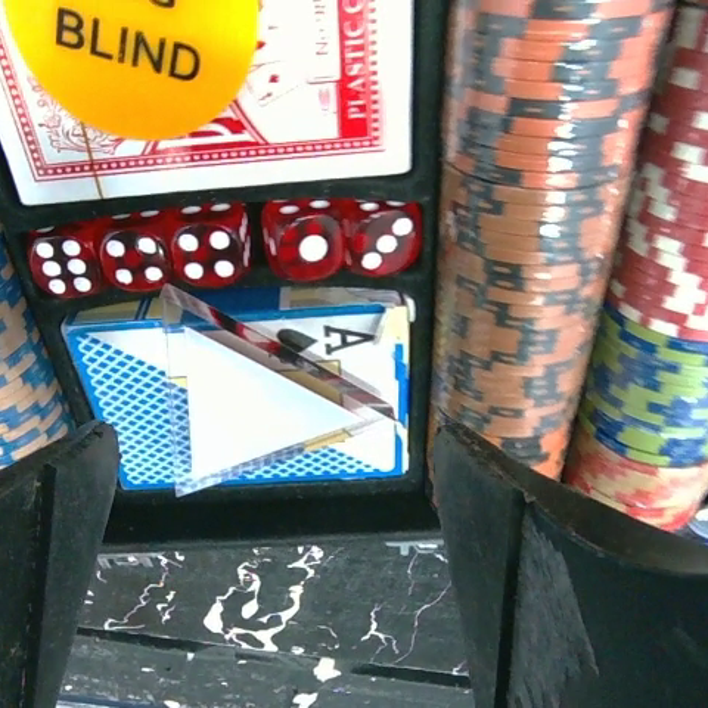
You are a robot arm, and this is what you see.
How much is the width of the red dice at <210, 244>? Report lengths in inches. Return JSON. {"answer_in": 0.8}
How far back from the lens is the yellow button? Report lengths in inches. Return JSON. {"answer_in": 5.0}
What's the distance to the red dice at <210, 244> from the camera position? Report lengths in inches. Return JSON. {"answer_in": 6.0}
